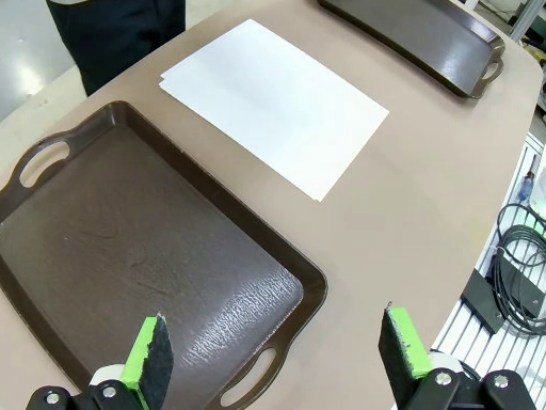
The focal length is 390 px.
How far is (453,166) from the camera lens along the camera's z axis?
56.9cm

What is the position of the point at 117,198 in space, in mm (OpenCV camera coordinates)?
(-197, -9, 464)

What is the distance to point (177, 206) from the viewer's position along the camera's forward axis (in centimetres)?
47.1

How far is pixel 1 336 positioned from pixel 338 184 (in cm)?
48.8

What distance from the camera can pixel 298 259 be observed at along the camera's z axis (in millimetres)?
446

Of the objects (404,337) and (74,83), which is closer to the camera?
(404,337)

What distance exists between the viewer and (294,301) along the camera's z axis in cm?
44.3

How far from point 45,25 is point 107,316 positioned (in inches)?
80.89

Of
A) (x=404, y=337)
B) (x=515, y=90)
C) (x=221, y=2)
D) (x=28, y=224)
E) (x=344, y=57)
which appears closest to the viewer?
(x=404, y=337)

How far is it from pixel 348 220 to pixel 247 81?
0.264 m

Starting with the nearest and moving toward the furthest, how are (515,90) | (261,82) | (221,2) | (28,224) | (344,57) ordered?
1. (28,224)
2. (261,82)
3. (344,57)
4. (515,90)
5. (221,2)

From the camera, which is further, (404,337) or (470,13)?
(470,13)

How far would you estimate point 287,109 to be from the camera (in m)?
0.566

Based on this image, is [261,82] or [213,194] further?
[261,82]

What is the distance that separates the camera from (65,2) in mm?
561

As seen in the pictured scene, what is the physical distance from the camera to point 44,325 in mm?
383

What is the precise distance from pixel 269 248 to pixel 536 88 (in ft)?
2.373

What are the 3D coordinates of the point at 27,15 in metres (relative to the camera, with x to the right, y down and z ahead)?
(-1.440, -1.112, 1.748)

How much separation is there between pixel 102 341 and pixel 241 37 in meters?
0.517

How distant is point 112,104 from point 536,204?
85.5cm

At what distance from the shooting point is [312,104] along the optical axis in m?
0.578

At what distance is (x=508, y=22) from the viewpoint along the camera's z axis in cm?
220.9

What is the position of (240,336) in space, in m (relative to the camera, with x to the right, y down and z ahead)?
(-0.036, 0.148, 0.418)
